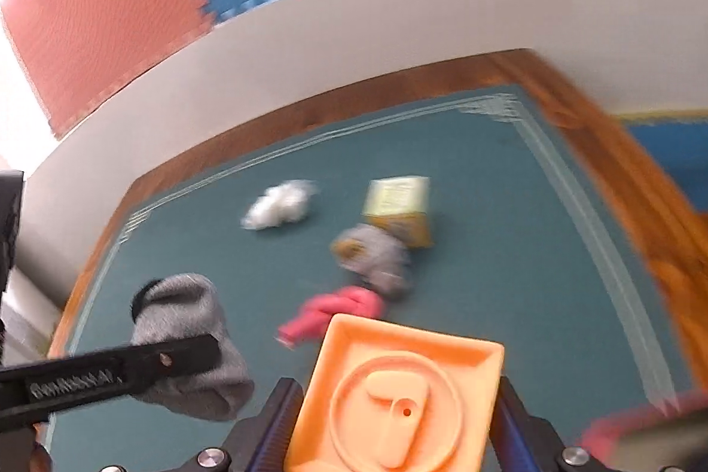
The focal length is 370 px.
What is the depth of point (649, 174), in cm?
32.2
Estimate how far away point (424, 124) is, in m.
0.474
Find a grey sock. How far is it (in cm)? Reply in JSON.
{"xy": [175, 306], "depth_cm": 18.3}
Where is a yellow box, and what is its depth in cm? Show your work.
Location: (397, 201)
Opposite edges: (363, 214), (426, 211)
Span in pixels = sqrt((426 - 363)**2 + (214 - 211)**2) = 63 px
True span ~ 5.6 cm
Depth = focal length * true span / span in pixels = 370 * 5.6 / 63 = 32.9 cm
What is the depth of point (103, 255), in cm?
56.0
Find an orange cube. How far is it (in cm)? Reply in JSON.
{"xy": [394, 420], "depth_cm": 9.5}
